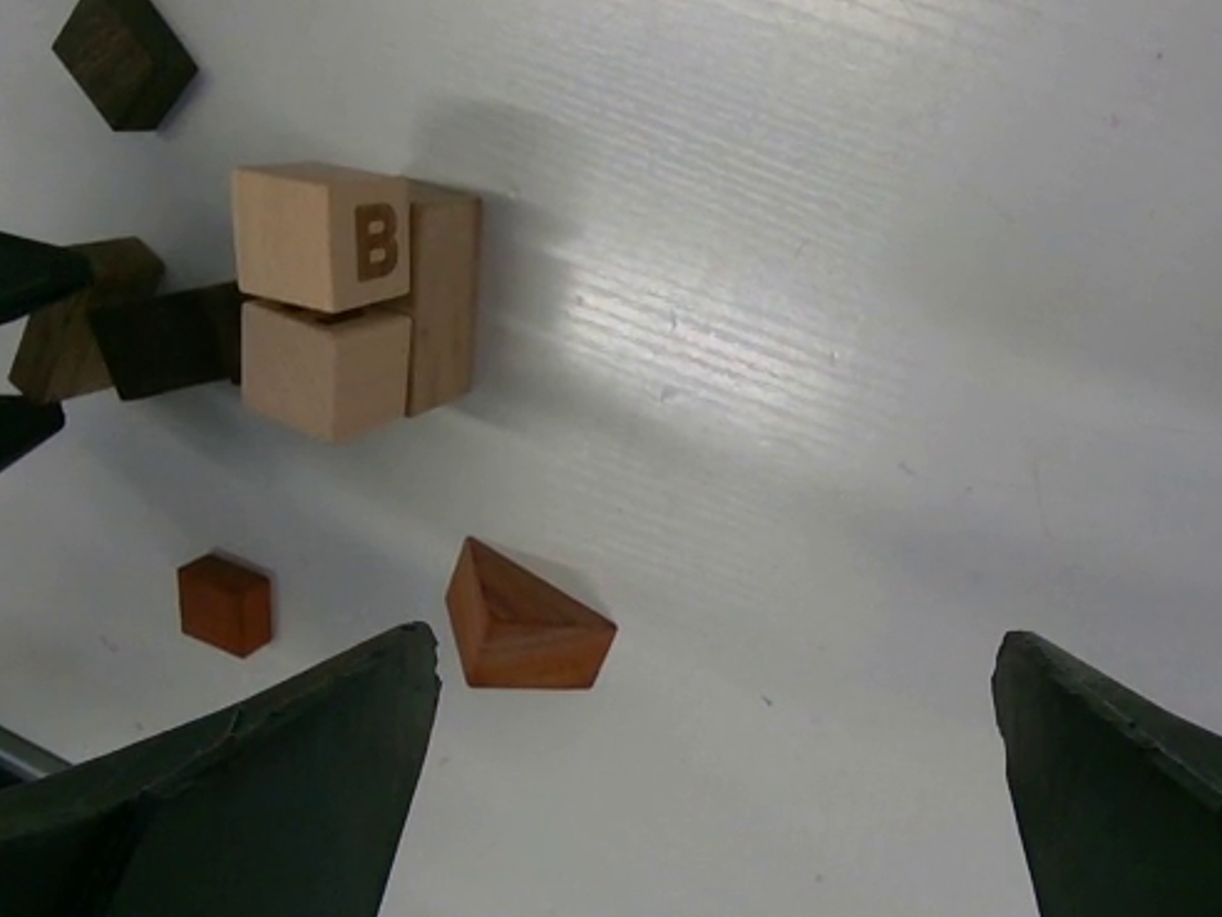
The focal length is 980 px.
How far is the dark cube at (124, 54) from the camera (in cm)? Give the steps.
True size ≈ 3.3 cm
Endpoints: (80, 88), (167, 22)
Size in the image = √((167 - 80)² + (88 - 22)²) = 109 px
Depth = focal length · true size / size in the image = 980 · 3.3 / 109 = 29.7 cm
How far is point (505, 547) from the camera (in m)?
0.320
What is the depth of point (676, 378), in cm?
27.7
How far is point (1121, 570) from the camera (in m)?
0.255
